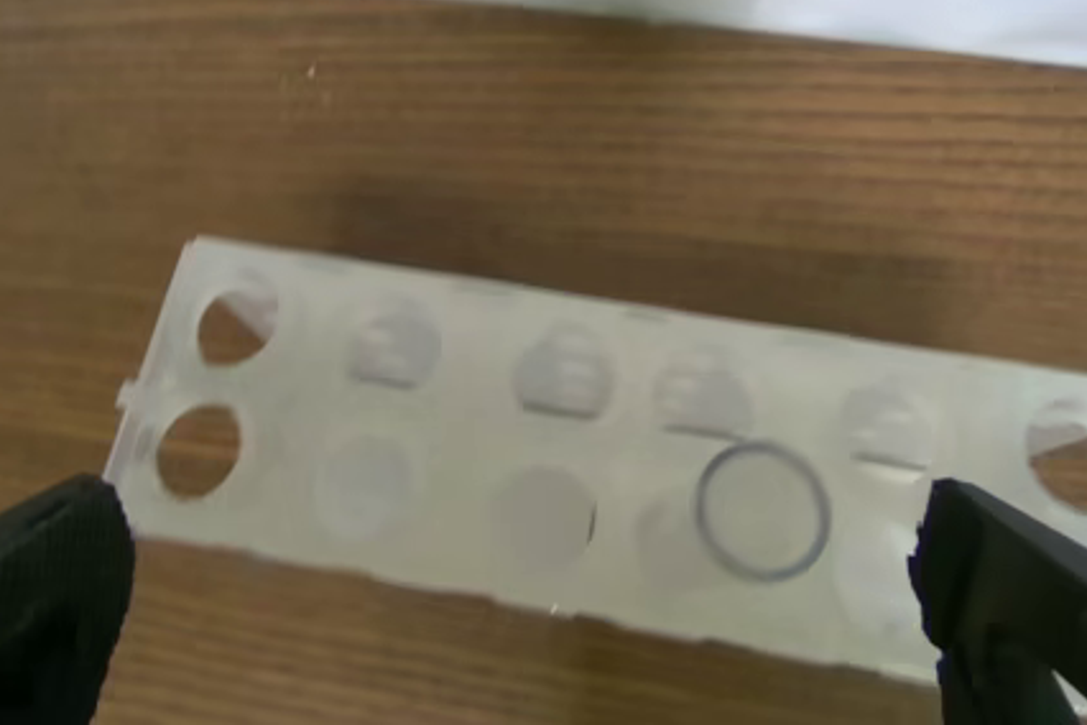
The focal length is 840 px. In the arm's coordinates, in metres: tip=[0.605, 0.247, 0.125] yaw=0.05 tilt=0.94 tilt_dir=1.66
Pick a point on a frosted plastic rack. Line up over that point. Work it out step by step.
Frosted plastic rack: pixel (475, 432)
Spot straight below the gripper: (533, 575)
Offset right in the image: about -0.011 m
Offset up in the image: about 0.024 m
Image right, in the arm's axes = (cos(yaw), sin(yaw)) = (cos(0.05), sin(0.05)) = (0.999, 0.050)
Image up, in the arm's axes = (-sin(yaw), cos(yaw)) = (-0.050, 0.999)
Move = offset right * image right + offset up * image up = -0.011 * (0.999, 0.050) + 0.024 * (-0.050, 0.999) = (-0.012, 0.023) m
Target = tip + move = (0.605, 0.247) + (-0.012, 0.023) = (0.593, 0.270) m
Length of the move = sqrt((-0.012)^2 + 0.023^2) = 0.026 m
Lined up already (within 0.02 m)? 0.026 >= 0.02, so no
